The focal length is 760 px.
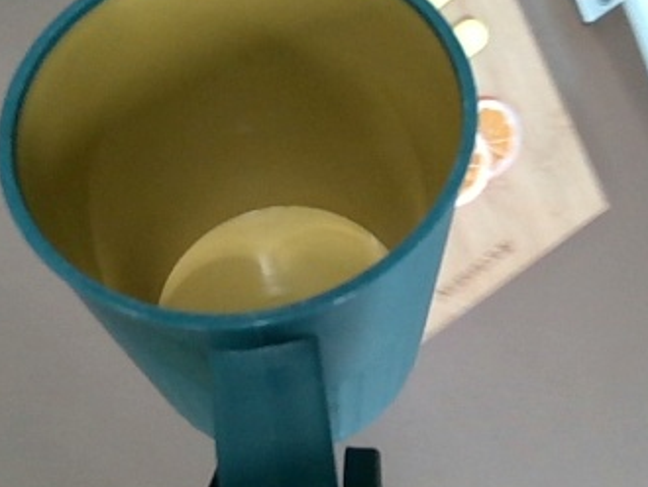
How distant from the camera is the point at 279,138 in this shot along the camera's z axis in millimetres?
196

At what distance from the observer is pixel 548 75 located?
54.7cm

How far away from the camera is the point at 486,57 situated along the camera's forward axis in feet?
1.725

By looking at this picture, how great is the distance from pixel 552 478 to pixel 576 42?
381 mm

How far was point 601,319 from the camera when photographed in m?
0.645

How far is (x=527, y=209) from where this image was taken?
1.882 ft

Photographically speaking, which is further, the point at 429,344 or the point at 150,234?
the point at 429,344

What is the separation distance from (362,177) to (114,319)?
0.092 m

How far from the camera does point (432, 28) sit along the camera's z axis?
0.141 m

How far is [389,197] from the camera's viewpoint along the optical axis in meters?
0.195

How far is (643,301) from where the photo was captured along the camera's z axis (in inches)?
25.68

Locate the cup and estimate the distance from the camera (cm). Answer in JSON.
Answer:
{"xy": [238, 130], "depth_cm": 19.1}

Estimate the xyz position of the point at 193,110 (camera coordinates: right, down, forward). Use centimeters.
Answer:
(-3.0, -3.1, 17.9)

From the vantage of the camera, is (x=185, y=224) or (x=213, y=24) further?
(x=185, y=224)

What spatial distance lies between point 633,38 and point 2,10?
0.445 meters

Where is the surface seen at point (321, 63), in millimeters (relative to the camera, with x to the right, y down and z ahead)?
(-1, -41, 172)

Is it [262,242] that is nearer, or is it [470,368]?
[262,242]
